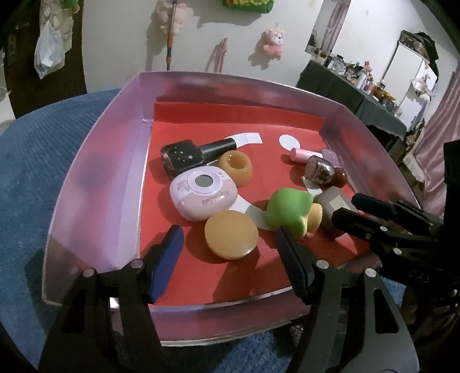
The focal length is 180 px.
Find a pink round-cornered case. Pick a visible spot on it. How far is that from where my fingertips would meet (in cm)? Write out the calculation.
Where the fingertips would meet: pixel (227, 229), depth: about 13.1 cm
Pink round-cornered case: pixel (203, 194), depth: about 12.6 cm
Forward = object depth - fingertip depth = 12.6 - 13.1 = -0.5 cm
Right of the fingertips: about -1.7 cm
Down from the fingertips: about -2.7 cm
Total distance = sqrt(forward^2 + right^2 + down^2) = sqrt((-0.5)^2 + (-1.7)^2 + (-2.7)^2) = 3.2 cm
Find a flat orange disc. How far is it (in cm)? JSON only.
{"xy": [231, 234], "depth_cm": 11.6}
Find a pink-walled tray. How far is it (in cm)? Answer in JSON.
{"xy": [95, 184], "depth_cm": 8.9}
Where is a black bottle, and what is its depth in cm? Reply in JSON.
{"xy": [195, 152], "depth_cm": 15.7}
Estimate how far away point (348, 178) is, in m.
0.217
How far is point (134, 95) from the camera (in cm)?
15.5
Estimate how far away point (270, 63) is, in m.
1.171
